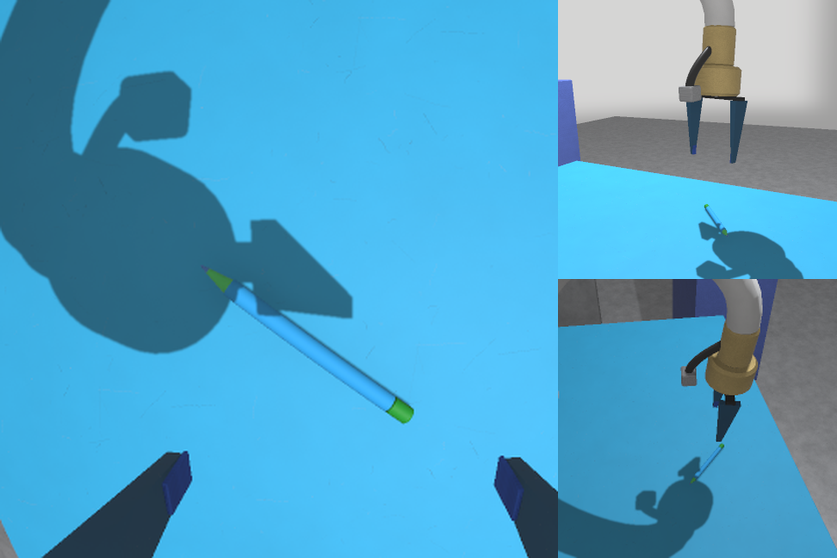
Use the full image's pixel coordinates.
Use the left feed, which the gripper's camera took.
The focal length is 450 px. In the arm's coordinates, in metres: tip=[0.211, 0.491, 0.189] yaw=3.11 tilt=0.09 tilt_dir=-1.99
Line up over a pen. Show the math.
Pen: at (310, 348)
Going straight down, the gripper lands at: (337, 371)
Gap right in the picture ≈ -0.013 m
Gap up in the picture ≈ 0.012 m
Picture right, in the arm's axes = (cos(yaw), sin(yaw)) = (cos(3.11), sin(3.11)) = (-1.000, 0.032)
Picture up, in the arm's axes = (-sin(yaw), cos(yaw)) = (-0.032, -1.000)
Move = gap right * picture right + gap up * picture up = -0.013 * (-1.000, 0.032) + 0.012 * (-0.032, -1.000) = (0.013, -0.012) m
New position = tip + move = (0.211, 0.491) + (0.013, -0.012) = (0.224, 0.479) m
Length of the move = sqrt(0.013^2 + (-0.012)^2) = 0.018 m
Lined up before moving (within 0.02 m)? 0.018 < 0.02, so yes
